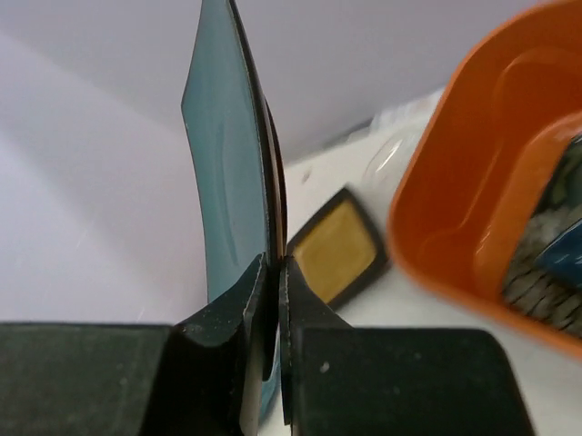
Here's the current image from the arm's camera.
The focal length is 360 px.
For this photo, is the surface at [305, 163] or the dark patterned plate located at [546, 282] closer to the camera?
dark patterned plate located at [546, 282]
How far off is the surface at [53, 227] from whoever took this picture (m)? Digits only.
0.746
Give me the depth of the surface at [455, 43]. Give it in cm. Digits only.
52.4
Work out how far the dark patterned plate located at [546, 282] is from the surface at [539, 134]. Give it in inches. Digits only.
7.3
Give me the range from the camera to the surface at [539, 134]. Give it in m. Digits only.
0.400
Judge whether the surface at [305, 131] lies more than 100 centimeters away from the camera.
no
